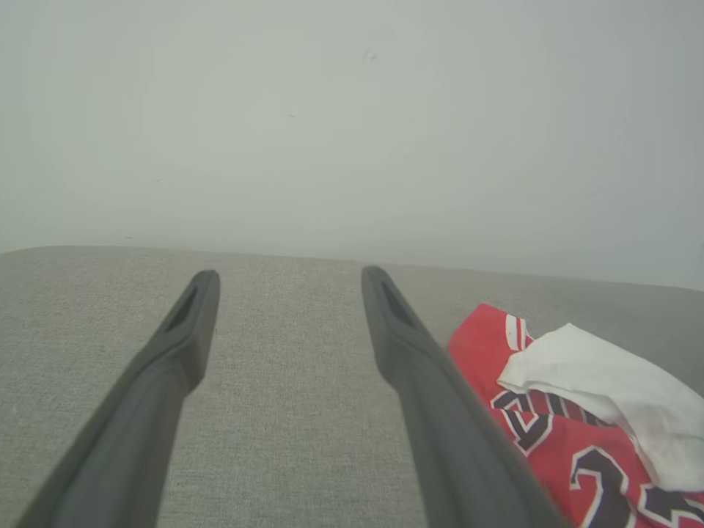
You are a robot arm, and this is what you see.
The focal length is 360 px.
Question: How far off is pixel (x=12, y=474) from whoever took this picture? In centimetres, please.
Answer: Roughly 18 centimetres.

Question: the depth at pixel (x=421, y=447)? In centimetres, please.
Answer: Roughly 7 centimetres.

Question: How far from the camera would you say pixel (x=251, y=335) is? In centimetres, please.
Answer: Roughly 31 centimetres.

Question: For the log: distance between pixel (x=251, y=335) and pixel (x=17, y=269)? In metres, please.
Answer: Roughly 0.30 metres.

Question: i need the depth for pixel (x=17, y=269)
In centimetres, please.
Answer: Roughly 36 centimetres.

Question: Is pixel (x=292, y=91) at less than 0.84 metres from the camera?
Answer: Yes.

